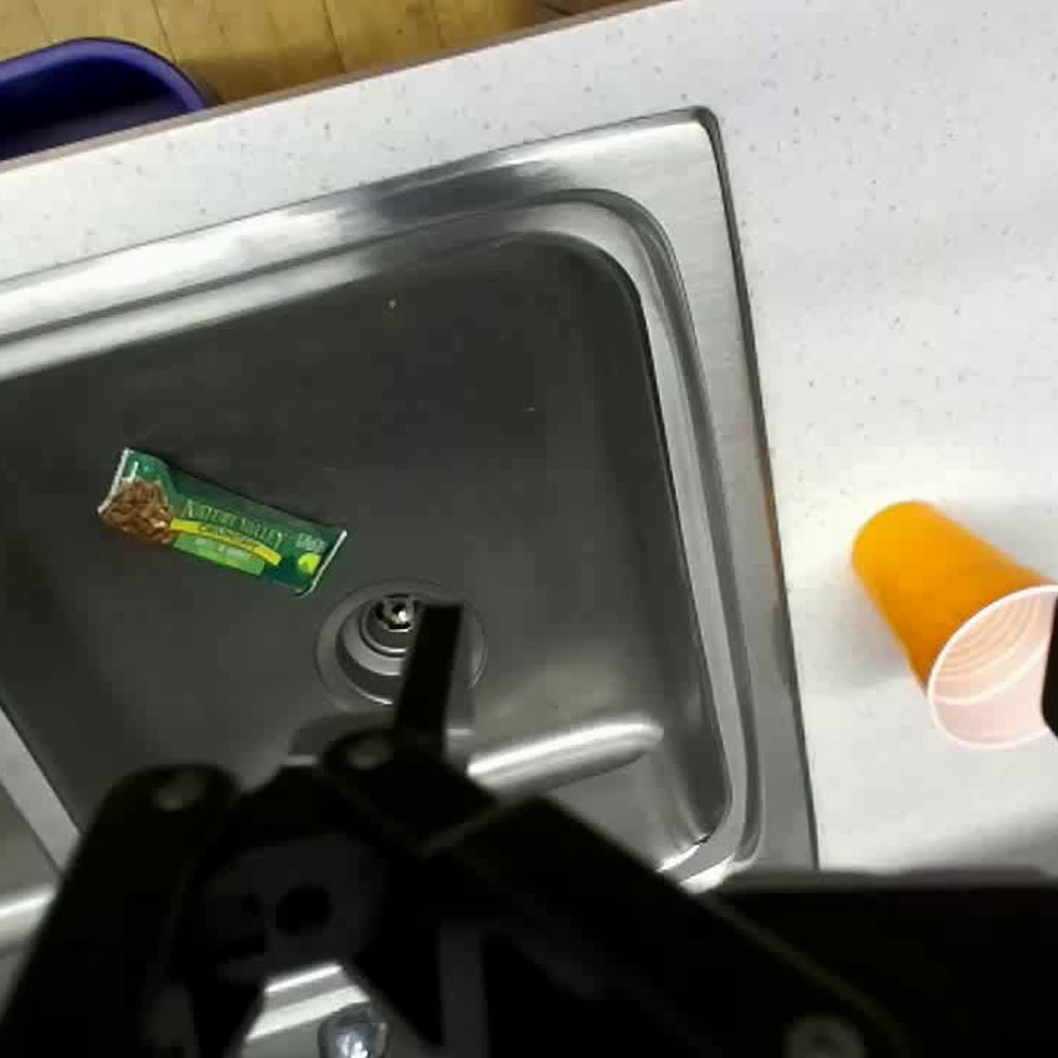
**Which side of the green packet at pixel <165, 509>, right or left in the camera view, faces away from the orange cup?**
left

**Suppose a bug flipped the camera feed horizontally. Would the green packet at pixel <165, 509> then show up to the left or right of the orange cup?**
right

